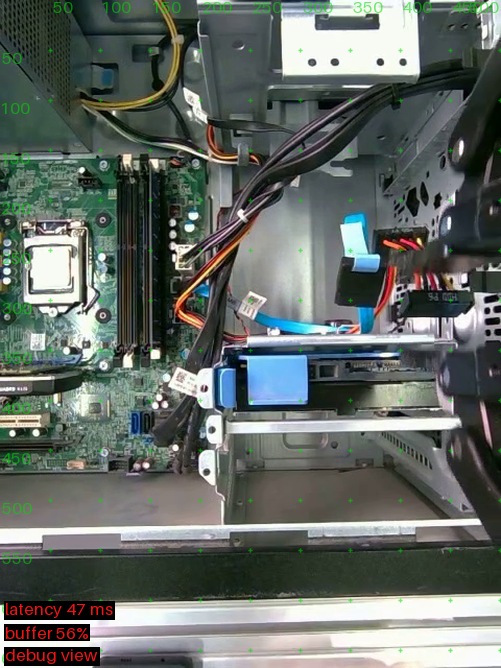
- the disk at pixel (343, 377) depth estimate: 19 centimeters
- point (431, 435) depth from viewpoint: 23 centimeters
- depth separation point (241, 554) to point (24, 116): 12 centimeters
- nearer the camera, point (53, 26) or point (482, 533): Point (482, 533)
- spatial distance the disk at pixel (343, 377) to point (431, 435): 8 centimeters
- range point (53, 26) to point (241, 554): 34 centimeters
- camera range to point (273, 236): 34 centimeters
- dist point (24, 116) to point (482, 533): 36 centimeters
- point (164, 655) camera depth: 33 centimeters
